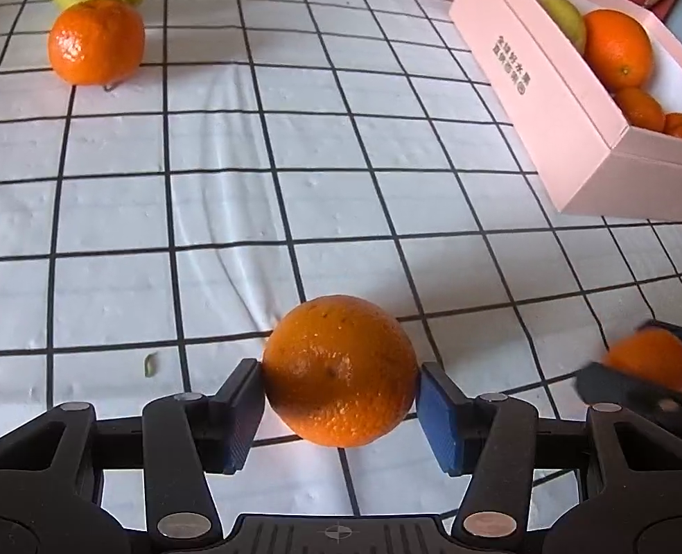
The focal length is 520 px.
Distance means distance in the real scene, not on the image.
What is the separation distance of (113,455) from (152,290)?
10.2 centimetres

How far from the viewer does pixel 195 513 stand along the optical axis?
6.5 centimetres

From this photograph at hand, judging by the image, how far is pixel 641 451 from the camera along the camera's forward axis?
0.249ft

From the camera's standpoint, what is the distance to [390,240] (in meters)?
0.22

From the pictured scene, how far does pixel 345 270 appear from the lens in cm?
20.8

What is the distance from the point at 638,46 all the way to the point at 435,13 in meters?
0.16

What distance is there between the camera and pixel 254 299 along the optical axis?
19.0cm

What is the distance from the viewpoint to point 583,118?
9.40 inches

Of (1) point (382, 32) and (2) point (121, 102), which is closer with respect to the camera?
(2) point (121, 102)

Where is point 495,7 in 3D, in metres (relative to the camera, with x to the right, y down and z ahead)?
(0.104, -0.177, 0.300)

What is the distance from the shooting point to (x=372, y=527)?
2.47 inches

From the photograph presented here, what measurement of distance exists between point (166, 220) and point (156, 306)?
0.126ft

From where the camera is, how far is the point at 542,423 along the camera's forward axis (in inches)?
3.64

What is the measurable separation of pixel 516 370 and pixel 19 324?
0.19 metres

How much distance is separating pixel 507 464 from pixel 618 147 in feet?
0.67

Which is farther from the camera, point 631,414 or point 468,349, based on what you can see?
point 468,349

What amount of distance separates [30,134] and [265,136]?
11.2cm

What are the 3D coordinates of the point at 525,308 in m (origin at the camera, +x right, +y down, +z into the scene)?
(0.083, 0.015, 0.224)

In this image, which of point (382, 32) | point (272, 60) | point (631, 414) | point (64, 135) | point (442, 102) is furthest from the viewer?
point (382, 32)

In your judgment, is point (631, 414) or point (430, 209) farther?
point (430, 209)

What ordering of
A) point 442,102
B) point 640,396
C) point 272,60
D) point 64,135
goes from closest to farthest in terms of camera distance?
point 640,396 → point 64,135 → point 272,60 → point 442,102

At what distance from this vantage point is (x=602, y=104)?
22.6cm

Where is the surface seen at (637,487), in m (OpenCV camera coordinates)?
(0.044, 0.032, 0.064)
